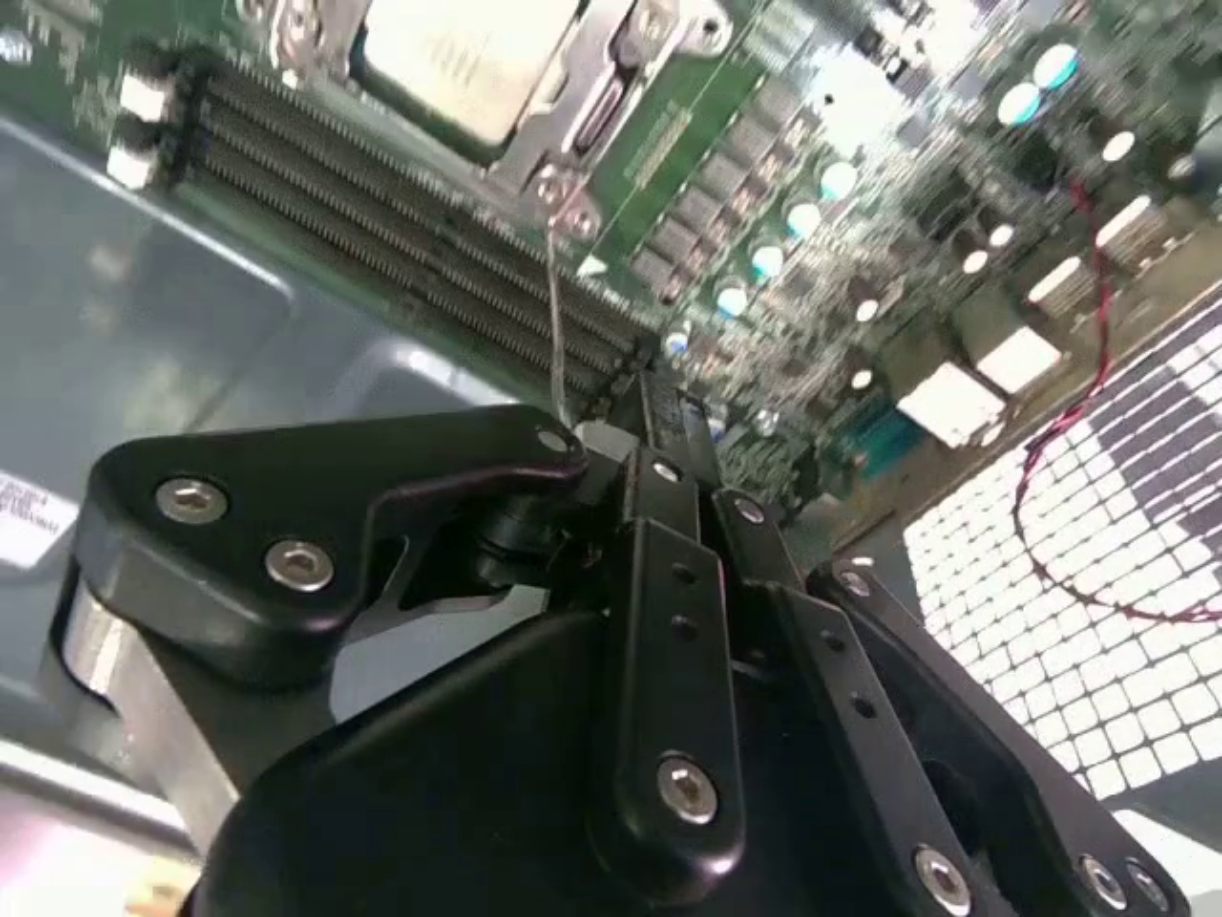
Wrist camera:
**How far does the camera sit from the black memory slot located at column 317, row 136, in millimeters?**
201

